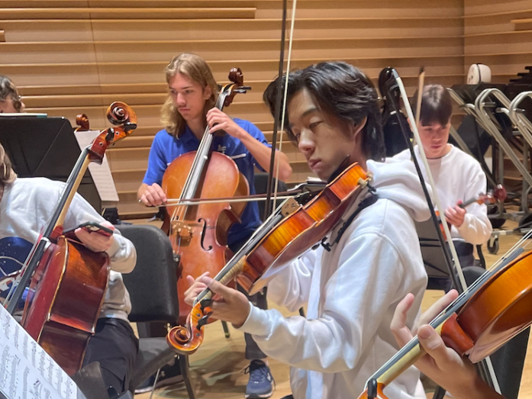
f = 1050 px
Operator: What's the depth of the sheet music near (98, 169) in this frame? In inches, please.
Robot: approximately 150.7 in
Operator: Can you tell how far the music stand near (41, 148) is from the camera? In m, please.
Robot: approximately 3.341 m
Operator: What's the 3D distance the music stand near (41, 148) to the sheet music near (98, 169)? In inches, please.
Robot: approximately 19.3 in
